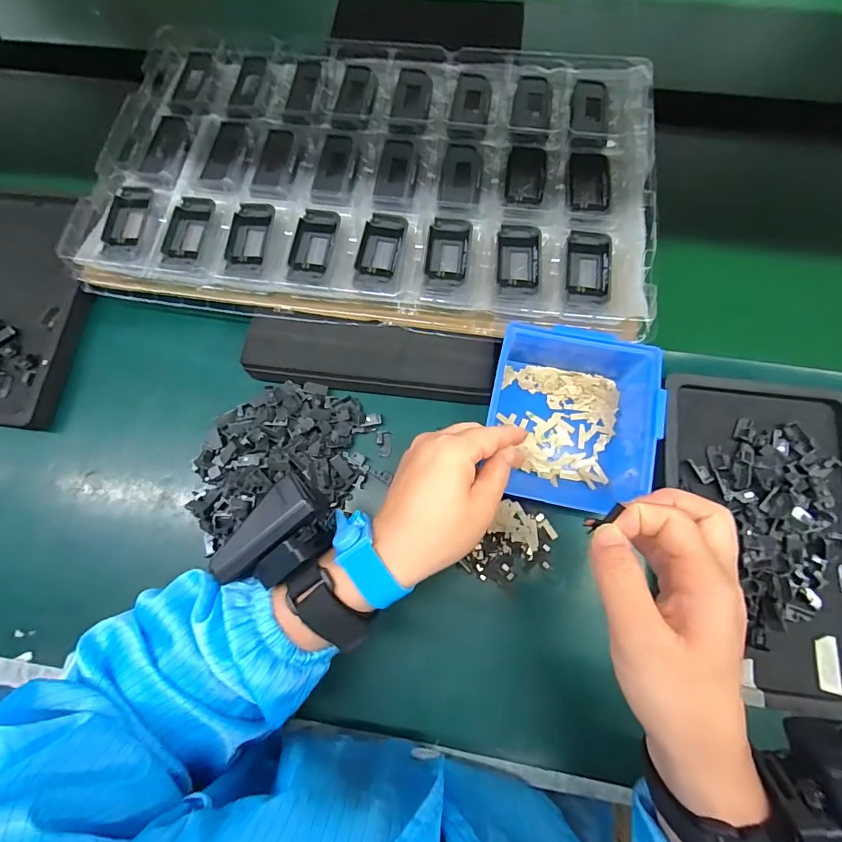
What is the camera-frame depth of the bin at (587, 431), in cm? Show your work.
Opposite edges: (580, 328), (580, 511)
Physical span across the view ≈ 14.9 cm
Span in the image = 511 − 328 = 183 px
Focal length ≈ 450 px
Depth = focal length × physical span ÷ span in the image = 450 × 14.9 ÷ 183 = 36.6 cm
